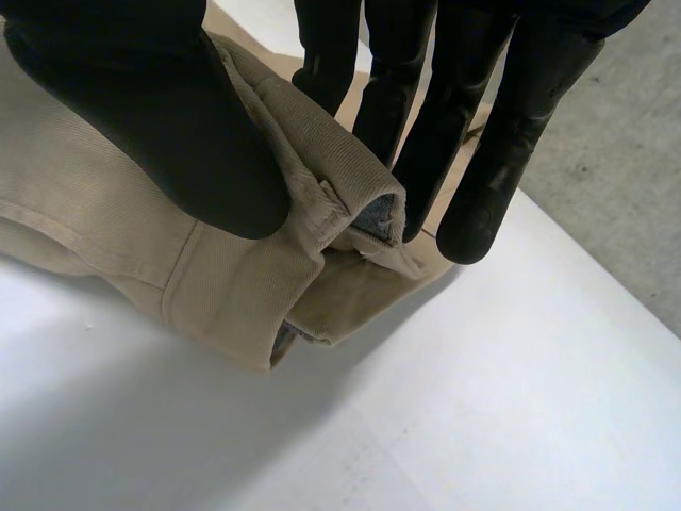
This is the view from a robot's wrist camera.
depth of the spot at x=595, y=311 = 511 millimeters
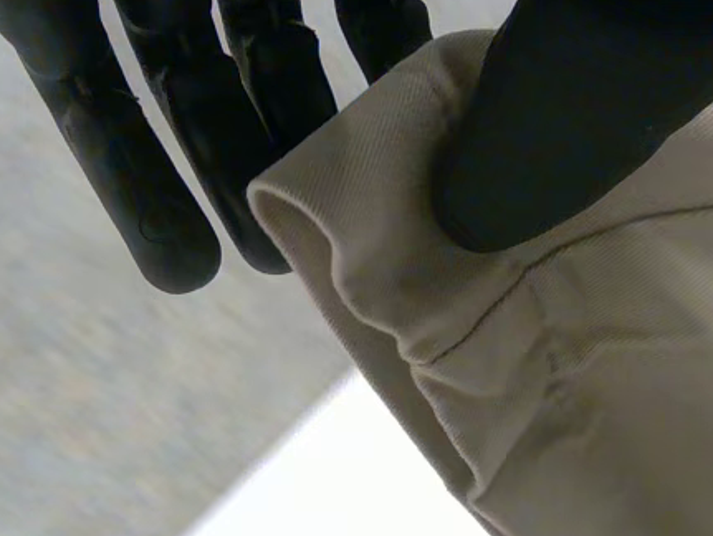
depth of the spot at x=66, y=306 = 636 millimeters
